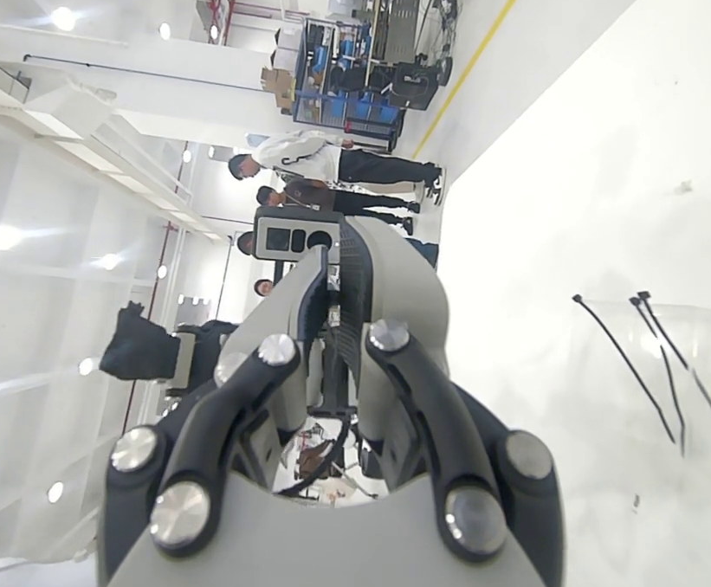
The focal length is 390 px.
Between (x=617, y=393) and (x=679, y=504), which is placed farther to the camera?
(x=617, y=393)

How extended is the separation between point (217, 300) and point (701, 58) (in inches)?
310.67

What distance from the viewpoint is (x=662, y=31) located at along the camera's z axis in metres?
0.287

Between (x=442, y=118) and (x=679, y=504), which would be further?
(x=442, y=118)

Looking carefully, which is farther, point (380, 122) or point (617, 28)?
point (380, 122)

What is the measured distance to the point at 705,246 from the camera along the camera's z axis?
24.5cm

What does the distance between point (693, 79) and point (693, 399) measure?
0.209m

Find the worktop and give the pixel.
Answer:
(698, 74)

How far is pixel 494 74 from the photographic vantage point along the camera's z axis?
7.968 ft

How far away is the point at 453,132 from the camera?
3.235 meters

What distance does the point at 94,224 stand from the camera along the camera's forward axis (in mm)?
6527

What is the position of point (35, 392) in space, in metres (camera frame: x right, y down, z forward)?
(-5.313, 1.597, 6.312)

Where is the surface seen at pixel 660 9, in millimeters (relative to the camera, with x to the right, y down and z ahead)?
(238, -225, 291)

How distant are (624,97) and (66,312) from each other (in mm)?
8058

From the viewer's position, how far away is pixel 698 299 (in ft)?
0.815

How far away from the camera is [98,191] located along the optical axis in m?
6.485

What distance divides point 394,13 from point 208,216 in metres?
5.443

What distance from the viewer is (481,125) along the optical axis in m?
2.578
